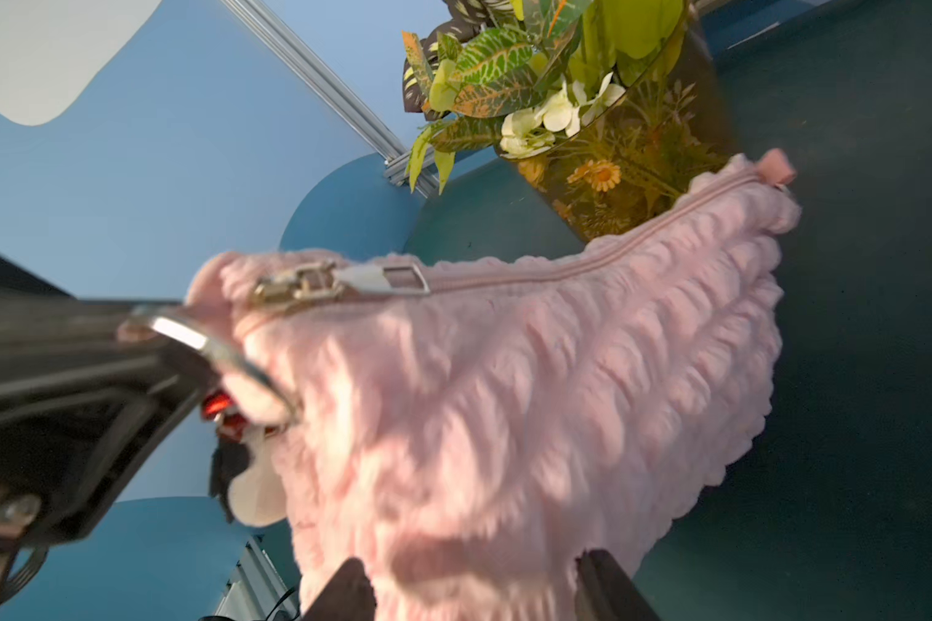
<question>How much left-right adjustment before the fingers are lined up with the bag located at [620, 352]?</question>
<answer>6 centimetres to the right</answer>
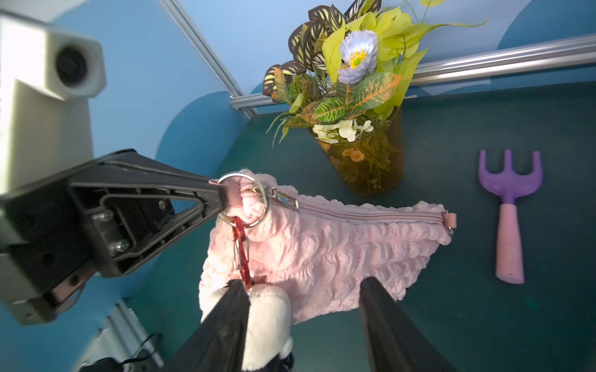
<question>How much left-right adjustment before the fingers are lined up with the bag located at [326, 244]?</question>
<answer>2 centimetres to the right</answer>
